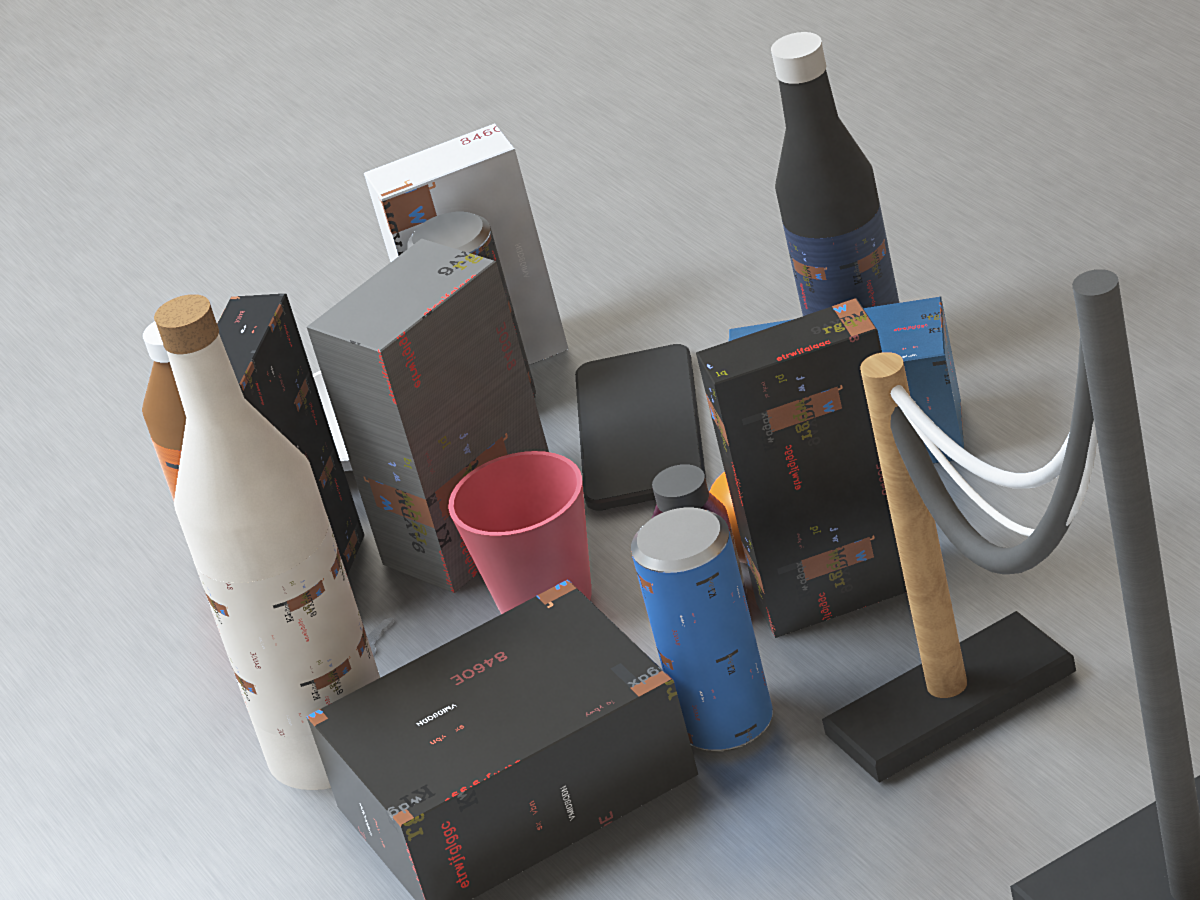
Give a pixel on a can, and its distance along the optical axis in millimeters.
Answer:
(703, 626), 1785 millimeters

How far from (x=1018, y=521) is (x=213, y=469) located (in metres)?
0.48

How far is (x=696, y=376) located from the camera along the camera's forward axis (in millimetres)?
2138

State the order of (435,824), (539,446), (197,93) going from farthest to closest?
(197,93) > (539,446) > (435,824)

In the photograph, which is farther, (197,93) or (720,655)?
(197,93)

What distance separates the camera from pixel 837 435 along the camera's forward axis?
6.057ft

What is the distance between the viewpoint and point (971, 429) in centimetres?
202.9

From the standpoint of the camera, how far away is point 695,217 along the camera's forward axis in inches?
90.28

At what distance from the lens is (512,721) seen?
1.79 meters

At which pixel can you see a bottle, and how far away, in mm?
(261, 551), 1792 mm

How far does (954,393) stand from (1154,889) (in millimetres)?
423

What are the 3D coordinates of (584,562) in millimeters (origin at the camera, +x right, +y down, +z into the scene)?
(-9, 65, 1954)

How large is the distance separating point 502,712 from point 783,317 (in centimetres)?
46.8

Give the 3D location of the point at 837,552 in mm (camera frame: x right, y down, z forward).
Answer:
(133, 57, 1888)

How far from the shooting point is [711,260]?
224.5 cm

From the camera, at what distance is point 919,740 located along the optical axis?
5.878ft

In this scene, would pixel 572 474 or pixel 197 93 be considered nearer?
pixel 572 474

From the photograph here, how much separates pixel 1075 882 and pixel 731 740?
0.23 metres

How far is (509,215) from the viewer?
2.13 meters
